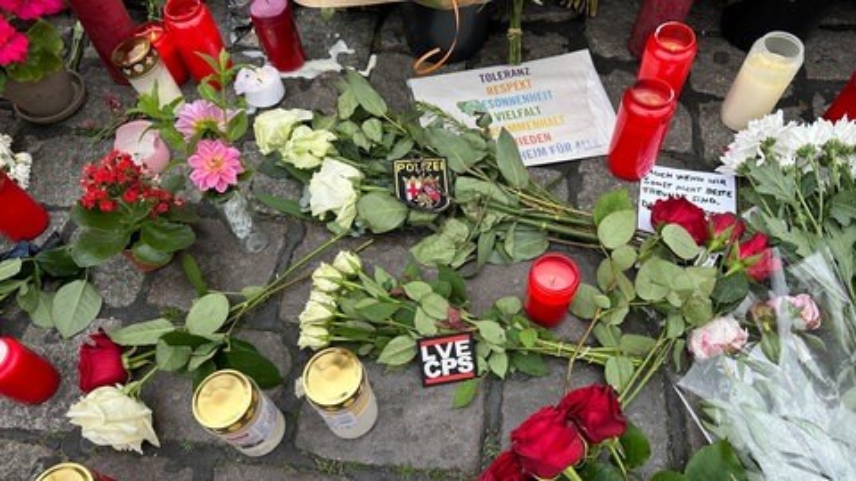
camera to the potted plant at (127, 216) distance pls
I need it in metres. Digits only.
1.033
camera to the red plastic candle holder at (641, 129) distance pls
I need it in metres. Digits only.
1.108
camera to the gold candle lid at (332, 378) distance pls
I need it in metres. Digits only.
0.950
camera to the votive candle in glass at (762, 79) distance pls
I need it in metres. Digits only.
1.156
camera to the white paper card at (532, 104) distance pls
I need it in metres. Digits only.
1.237
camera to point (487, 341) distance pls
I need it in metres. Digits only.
1.035
